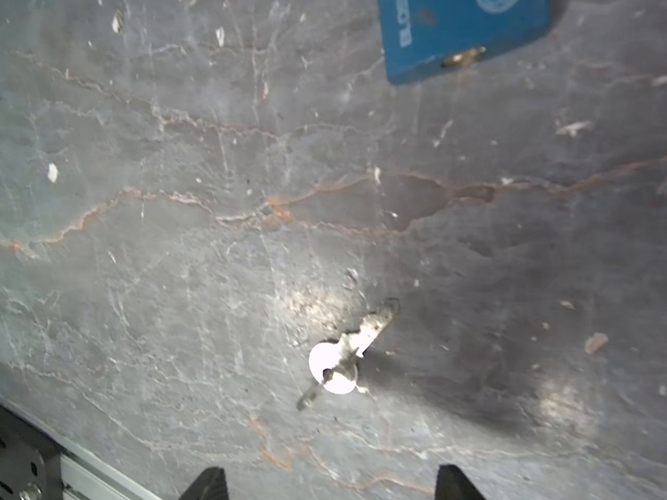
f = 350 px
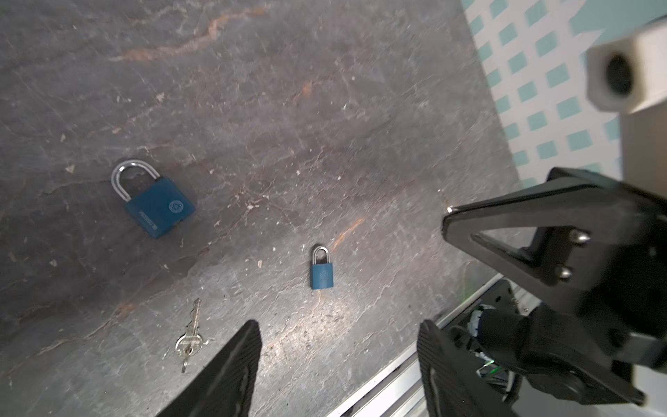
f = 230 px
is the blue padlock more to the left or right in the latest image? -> left
